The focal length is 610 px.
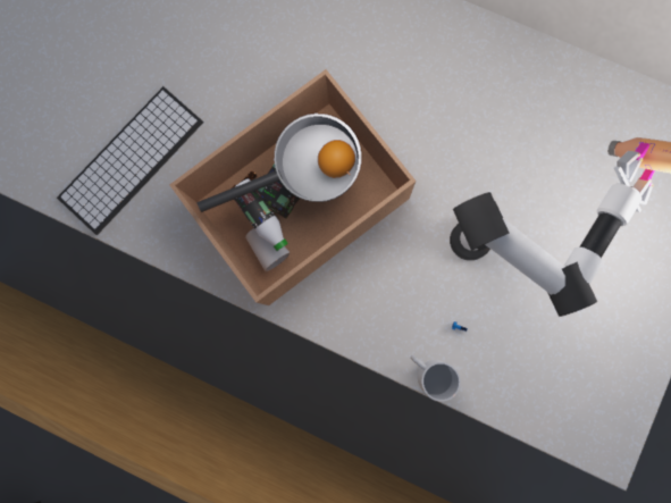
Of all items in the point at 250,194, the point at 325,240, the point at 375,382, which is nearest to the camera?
the point at 250,194

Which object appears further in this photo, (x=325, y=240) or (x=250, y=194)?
(x=325, y=240)

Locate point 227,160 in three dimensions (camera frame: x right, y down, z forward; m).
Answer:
(-0.232, -0.195, 1.311)

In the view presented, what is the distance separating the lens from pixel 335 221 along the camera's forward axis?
138.5 centimetres

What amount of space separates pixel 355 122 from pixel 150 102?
0.498m

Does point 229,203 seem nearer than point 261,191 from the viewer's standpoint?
No

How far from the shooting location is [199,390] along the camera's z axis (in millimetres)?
1909

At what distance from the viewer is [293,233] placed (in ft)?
4.548

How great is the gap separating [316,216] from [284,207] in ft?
0.352

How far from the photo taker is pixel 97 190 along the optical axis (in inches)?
55.25

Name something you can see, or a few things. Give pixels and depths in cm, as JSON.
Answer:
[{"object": "mug", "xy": [437, 379], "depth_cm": 133.1}, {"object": "pot", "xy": [300, 162], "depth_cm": 129.0}, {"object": "cup", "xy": [266, 251], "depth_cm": 131.8}, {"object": "bottle", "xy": [261, 218], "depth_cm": 125.6}]

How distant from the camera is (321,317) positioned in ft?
4.470

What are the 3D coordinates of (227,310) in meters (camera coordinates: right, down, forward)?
(-0.370, 0.202, 2.098)

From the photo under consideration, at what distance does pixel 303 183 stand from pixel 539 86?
603 mm

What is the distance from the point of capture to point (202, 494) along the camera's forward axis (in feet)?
3.577

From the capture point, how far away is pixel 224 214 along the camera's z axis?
1398mm

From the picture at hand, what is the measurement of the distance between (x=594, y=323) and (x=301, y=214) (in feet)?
2.274

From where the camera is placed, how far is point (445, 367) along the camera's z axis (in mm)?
1334
